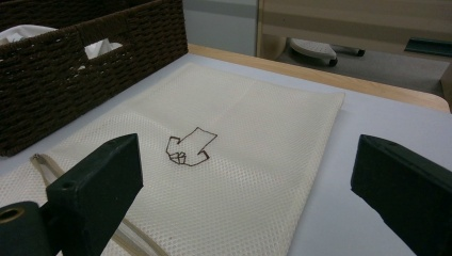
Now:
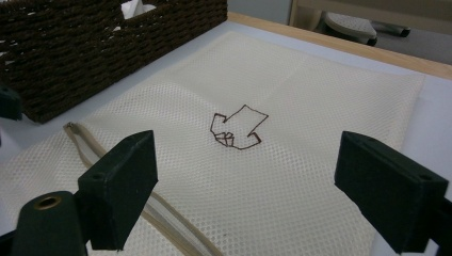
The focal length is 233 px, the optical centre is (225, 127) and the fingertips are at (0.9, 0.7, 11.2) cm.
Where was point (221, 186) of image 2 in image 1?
[171, 198]
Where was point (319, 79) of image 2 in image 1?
[264, 101]
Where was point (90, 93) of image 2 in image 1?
[56, 126]
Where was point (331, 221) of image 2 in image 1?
[261, 222]
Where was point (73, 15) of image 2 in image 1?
[38, 59]
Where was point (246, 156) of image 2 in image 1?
[195, 171]
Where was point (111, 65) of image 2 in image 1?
[77, 100]
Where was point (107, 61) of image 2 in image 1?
[72, 96]
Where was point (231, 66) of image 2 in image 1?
[188, 94]
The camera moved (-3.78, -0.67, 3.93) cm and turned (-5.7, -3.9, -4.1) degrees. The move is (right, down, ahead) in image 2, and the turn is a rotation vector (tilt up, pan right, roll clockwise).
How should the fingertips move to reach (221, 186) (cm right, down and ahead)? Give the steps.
Match in image 1: (171, 198)
Lens distortion: small
With the camera's turn undone = (171, 198) rotated by (5.7, 3.9, 4.1) degrees = (185, 169)
Disparity in x = 185 - 221 = -36 px
Pixels from centre = 185 - 225 = -40 px
Depth = (focal length * move right - pixels from centre * move ahead) / disparity = (233 * (-3.78) - (-40) * 3.93) / (-36) = (-880.74 - (-157.2)) / (-36) = -723.54 / (-36) = 20.1 cm
Right of the camera = (x - centre x) * depth / focal length = (221 - 225) * 20.1 / 233 = -0.3 cm
Down from the camera = (y - centre y) * depth / focal length = (186 - 127) * 20.1 / 233 = 5.1 cm
Offset = (right, down, depth) - fingertips = (-0.3, 5.1, 20.1) - (0.9, 0.7, 11.2) = (-1.2, 4.4, 8.9) cm
Between the fingers? no
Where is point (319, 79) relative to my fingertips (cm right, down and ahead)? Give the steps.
Match in image 1: (264, 101)
Lens distortion: small
With the camera's turn undone = (264, 101) rotated by (5.7, 3.9, 4.1) degrees = (284, 80)
Disparity in x = 284 - 319 = -35 px
Pixels from centre = 284 - 225 = 59 px
Depth = (focal length * move right - pixels from centre * move ahead) / disparity = (233 * (-3.78) - 59 * 3.93) / (-35) = (-880.74 - 231.87) / (-35) = -1112.61 / (-35) = 31.8 cm
Right of the camera = (x - centre x) * depth / focal length = (319 - 225) * 31.8 / 233 = 12.8 cm
Down from the camera = (y - centre y) * depth / focal length = (79 - 127) * 31.8 / 233 = -6.6 cm
Offset = (right, down, depth) - fingertips = (12.8, -6.6, 31.8) - (0.9, 0.7, 11.2) = (11.9, -7.3, 20.6) cm
Between the fingers? no
